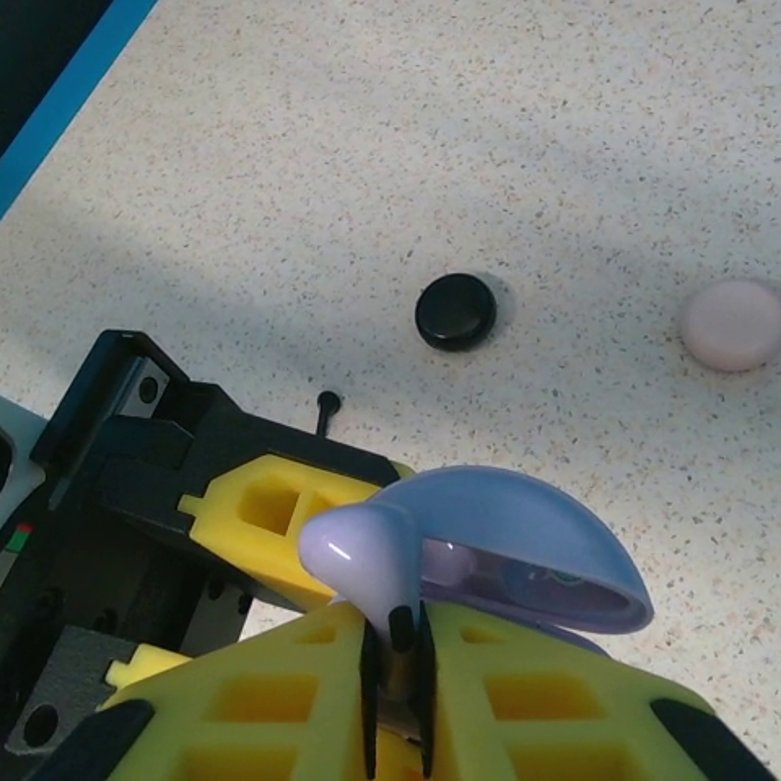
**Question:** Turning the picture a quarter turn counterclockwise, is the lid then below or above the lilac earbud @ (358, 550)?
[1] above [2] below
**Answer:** 1

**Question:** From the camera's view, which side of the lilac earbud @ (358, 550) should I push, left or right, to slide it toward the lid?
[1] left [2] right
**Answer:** 1

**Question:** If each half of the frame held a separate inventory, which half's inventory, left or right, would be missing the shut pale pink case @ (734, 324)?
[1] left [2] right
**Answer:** 1

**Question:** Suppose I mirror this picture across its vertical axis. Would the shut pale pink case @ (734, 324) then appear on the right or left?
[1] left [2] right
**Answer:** 1

